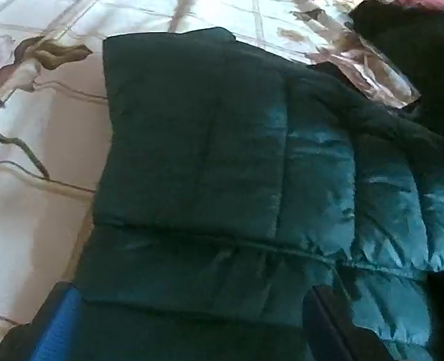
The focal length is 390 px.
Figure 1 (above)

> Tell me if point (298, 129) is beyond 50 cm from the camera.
No
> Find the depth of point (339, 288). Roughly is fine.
19 cm
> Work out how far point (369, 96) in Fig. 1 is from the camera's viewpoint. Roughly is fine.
43 cm
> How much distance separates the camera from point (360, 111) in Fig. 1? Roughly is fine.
28 cm
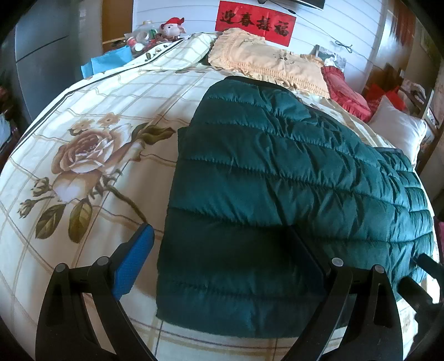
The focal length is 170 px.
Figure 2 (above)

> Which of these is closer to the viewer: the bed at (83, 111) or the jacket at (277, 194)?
The jacket
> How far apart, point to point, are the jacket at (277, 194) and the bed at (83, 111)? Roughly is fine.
45 cm
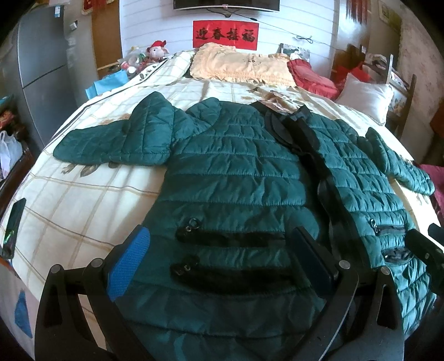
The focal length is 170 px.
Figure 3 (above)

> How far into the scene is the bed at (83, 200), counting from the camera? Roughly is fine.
22 cm
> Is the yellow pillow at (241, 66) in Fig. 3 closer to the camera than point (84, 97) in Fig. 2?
No
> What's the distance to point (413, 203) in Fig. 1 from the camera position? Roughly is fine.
23 cm
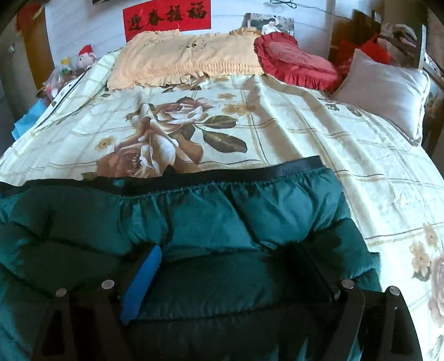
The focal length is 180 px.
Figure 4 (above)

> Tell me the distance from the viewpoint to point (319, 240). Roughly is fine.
11 cm
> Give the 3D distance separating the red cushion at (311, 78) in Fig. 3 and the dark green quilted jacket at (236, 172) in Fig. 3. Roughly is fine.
104 cm
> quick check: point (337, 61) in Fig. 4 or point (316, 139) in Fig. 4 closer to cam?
Point (316, 139) in Fig. 4
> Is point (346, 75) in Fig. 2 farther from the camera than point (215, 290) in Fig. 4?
Yes
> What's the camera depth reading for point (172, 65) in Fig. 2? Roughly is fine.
60 cm
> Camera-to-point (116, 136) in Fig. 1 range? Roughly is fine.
22 cm
